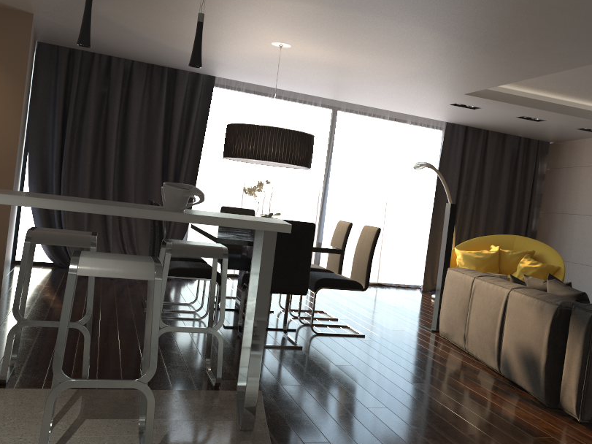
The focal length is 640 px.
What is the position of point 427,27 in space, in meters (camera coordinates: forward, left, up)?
(4.65, -0.97, 1.44)

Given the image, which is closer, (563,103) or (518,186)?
(563,103)

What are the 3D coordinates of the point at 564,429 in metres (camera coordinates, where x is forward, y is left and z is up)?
(3.59, -1.54, -1.19)

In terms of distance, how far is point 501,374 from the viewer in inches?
186

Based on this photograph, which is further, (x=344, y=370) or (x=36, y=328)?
(x=36, y=328)

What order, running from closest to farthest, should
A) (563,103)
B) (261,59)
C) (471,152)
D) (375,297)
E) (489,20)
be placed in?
(489,20) < (261,59) < (563,103) < (375,297) < (471,152)

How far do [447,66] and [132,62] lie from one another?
396 cm

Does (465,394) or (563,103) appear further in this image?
(563,103)

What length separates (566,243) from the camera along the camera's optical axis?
30.1ft

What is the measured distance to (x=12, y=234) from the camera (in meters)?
7.21

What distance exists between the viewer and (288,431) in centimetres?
315

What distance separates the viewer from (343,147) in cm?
908

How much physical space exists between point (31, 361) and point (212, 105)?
5.08 meters

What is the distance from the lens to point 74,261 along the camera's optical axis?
8.33ft

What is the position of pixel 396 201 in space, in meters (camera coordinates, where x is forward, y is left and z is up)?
(9.43, -1.50, 0.31)

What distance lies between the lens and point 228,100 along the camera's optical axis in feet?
27.7

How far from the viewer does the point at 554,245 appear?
9.50 meters

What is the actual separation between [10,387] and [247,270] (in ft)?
9.04

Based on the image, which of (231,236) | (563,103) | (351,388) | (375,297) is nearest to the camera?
(351,388)

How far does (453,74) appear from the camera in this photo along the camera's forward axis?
19.8 feet

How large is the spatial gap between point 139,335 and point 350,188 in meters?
4.96

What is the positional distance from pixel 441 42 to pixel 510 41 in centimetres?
55

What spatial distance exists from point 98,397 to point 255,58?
4.10 m
